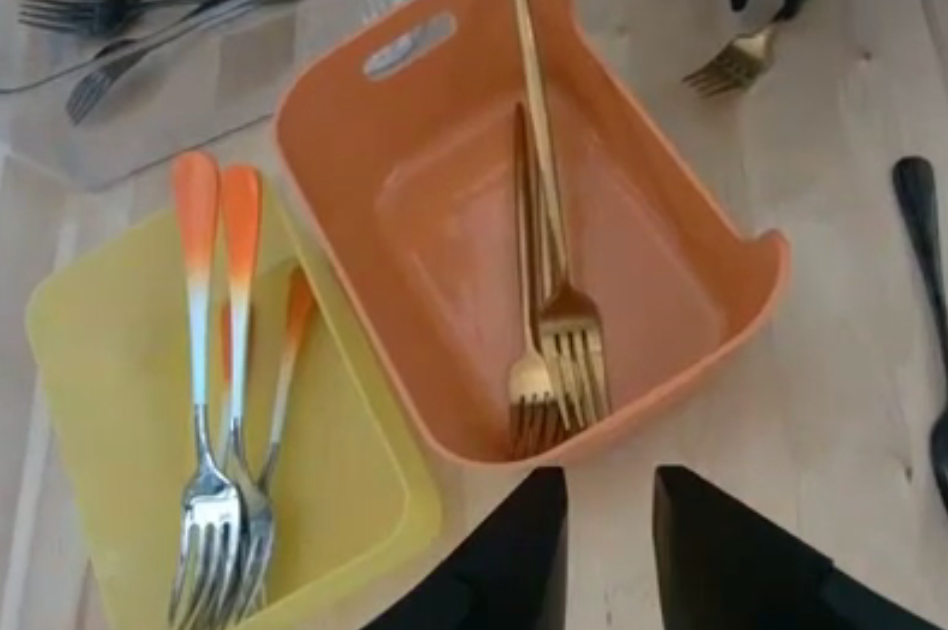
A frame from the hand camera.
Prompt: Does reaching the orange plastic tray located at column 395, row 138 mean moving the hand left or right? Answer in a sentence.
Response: The side of the gripper that the orange plastic tray located at column 395, row 138 is on is the left.

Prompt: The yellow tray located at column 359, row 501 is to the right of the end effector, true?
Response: nope

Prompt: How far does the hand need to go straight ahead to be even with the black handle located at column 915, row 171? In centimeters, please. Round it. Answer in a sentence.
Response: Measured along the approach axis, the fingertips are short of the black handle located at column 915, row 171 by 26 cm.

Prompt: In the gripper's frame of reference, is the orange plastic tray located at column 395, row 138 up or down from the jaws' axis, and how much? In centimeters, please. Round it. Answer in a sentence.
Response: To line the gripper up with the orange plastic tray located at column 395, row 138 in its own frame, it must move 3 cm up.

